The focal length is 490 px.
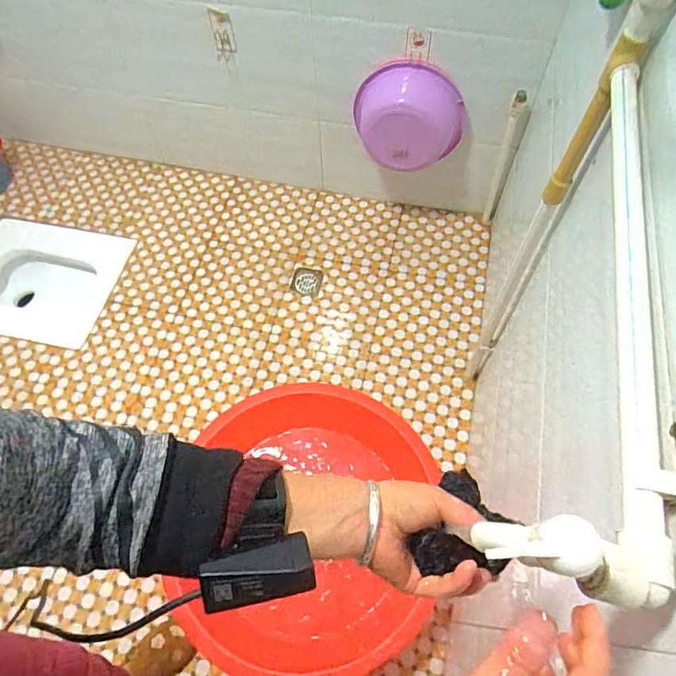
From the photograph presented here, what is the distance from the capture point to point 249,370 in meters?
1.375

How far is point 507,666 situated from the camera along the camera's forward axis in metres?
0.250

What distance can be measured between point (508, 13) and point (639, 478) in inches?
44.91

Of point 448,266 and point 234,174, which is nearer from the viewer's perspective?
point 448,266

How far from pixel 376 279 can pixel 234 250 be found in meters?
0.478

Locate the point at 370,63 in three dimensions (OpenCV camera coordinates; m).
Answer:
(0.083, -0.713, 1.270)

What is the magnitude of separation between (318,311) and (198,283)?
400 millimetres

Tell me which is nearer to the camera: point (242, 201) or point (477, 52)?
point (477, 52)

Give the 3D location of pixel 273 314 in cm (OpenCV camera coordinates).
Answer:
(-19.6, -7.1, 148.0)

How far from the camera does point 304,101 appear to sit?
145.5 centimetres

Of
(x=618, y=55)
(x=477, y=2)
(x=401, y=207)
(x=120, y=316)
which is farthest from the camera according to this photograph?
(x=401, y=207)

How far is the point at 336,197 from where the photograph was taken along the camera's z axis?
168.4 cm

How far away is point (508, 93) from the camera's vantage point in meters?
1.246

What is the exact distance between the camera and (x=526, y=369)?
133.1 centimetres

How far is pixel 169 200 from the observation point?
1699 millimetres

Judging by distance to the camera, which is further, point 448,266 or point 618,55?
point 448,266

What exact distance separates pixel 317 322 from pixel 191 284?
43.2 centimetres

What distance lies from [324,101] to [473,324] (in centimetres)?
79.2

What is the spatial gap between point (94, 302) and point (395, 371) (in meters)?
1.051

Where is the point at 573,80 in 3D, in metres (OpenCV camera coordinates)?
(0.533, -0.584, 1.109)

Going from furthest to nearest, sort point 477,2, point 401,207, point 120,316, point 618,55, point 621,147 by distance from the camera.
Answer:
point 401,207
point 120,316
point 477,2
point 618,55
point 621,147

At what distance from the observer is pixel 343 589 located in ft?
3.611

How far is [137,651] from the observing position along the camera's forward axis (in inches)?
39.90
